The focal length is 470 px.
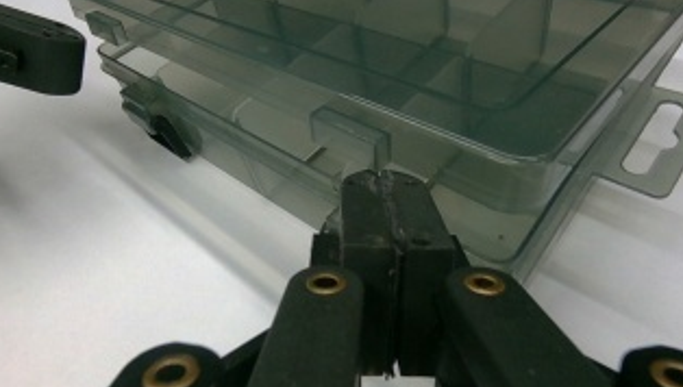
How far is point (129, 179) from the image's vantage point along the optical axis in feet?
0.673

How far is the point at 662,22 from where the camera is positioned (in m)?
0.138

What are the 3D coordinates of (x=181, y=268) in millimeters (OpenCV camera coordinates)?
(-57, 27, 169)

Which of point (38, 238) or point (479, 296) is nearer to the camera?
point (479, 296)

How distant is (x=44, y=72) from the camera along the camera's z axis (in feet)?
0.558

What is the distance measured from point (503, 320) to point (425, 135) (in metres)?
0.039

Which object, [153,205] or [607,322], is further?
[153,205]

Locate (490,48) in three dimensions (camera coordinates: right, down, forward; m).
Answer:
(0.053, -0.051, 0.166)

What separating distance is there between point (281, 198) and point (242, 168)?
2.0 cm

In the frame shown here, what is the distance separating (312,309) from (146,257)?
0.133m

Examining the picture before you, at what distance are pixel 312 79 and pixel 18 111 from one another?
22.9 centimetres

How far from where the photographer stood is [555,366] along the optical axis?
0.054 meters

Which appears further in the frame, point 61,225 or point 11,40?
point 61,225

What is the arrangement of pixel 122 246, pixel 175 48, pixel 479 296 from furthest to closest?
pixel 122 246 > pixel 175 48 > pixel 479 296

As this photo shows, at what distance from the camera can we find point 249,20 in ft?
0.664

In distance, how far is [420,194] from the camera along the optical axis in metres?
0.086

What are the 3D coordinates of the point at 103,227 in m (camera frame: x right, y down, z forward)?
(-0.095, 0.013, 0.189)

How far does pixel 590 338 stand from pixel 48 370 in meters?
0.164

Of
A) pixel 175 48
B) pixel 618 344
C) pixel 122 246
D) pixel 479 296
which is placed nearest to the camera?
pixel 479 296

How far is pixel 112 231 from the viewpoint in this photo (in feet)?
0.613

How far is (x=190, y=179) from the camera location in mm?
198

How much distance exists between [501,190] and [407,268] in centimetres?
2.5

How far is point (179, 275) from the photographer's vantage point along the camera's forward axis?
0.550ft
